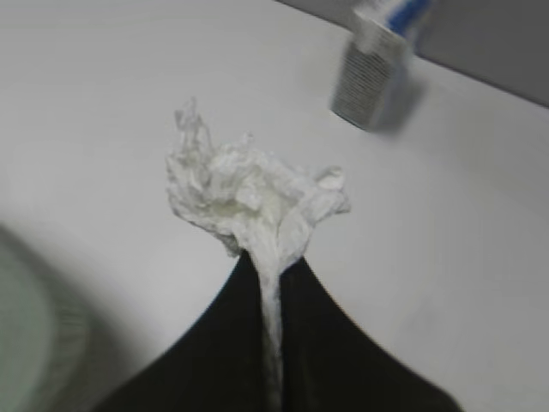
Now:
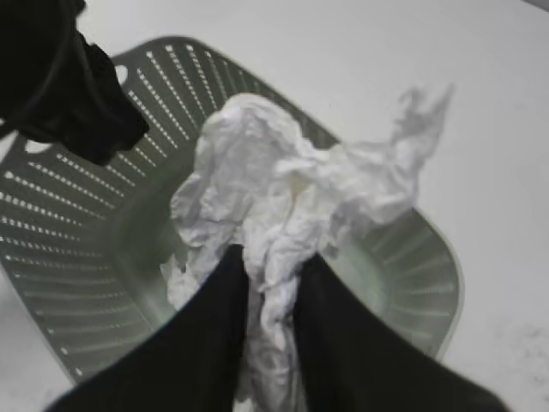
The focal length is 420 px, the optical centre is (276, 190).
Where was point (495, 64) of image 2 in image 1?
[228, 53]
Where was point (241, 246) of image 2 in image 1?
moved
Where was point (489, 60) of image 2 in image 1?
[223, 50]
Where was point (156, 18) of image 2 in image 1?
out of view
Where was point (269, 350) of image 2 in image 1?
moved
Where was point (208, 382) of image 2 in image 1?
on the gripper
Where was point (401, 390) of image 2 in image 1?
on the gripper
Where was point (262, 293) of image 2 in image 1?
moved
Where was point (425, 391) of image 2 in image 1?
on the gripper
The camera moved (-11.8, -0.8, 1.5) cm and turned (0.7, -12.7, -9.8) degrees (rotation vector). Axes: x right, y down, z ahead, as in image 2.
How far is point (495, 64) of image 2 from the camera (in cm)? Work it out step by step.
Match in image 1: (228, 53)
Lens distortion: small
With the camera's turn undone = (228, 53) rotated by (-0.7, 12.7, 9.8) degrees = (345, 60)
Disparity in x = 345 - 495 = -150 px
Pixels from centre = 345 - 276 = 69 px
Depth = (focal length * move right - pixels from centre * move ahead) / disparity = (420 * (-11.8) - 69 * 1.5) / (-150) = (-4956 - 103.5) / (-150) = -5059.5 / (-150) = 33.7 cm
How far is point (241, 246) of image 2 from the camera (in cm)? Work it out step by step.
Match in image 1: it moved, so can't triangulate
Depth: about 11.6 cm
